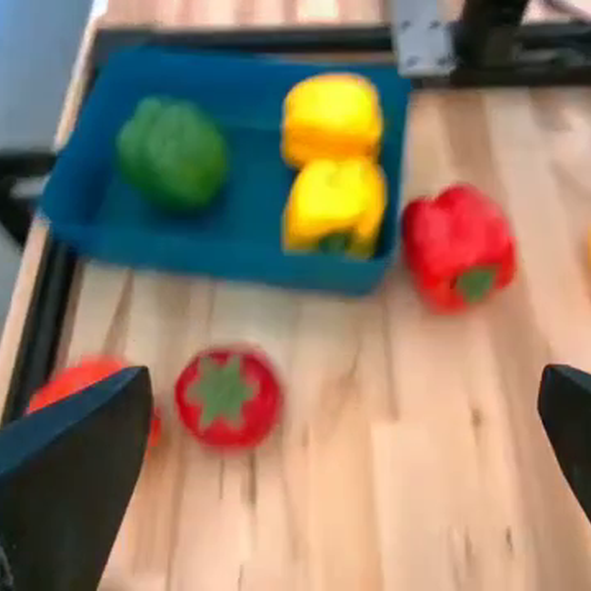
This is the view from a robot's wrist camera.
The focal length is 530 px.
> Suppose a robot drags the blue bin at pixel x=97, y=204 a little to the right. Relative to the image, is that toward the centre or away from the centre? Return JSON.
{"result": "toward the centre"}
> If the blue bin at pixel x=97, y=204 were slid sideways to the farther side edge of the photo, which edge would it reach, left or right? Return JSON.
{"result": "right"}
